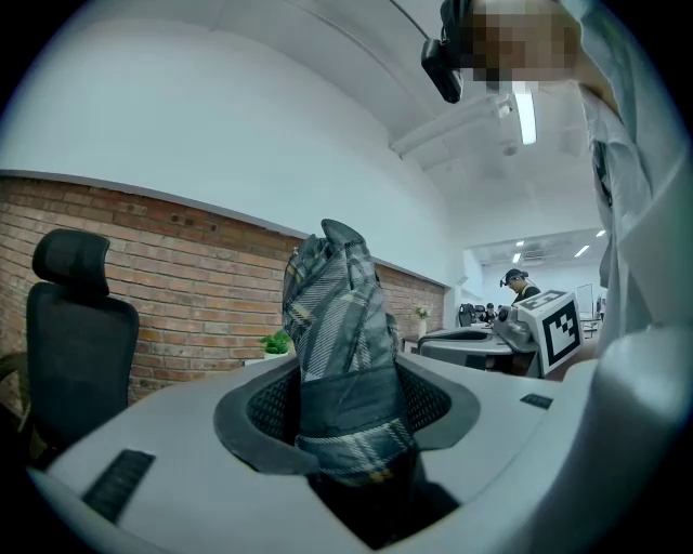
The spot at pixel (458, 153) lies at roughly 183 cm from the camera.
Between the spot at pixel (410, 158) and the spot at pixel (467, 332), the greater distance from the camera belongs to the spot at pixel (410, 158).
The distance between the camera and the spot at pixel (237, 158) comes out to 63 cm.
